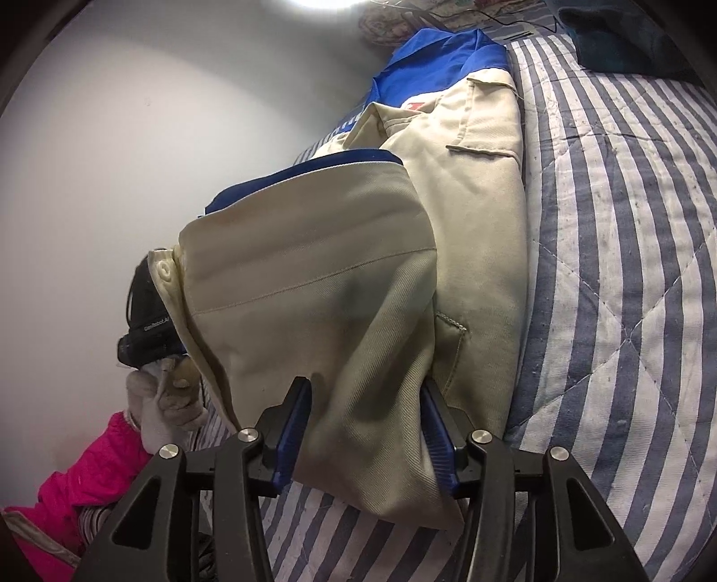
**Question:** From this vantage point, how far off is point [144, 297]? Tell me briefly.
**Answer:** Estimated at 23.6cm.

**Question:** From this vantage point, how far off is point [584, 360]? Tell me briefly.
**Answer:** Estimated at 7.8cm.

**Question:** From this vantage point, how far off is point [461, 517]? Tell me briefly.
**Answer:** Estimated at 7.6cm.

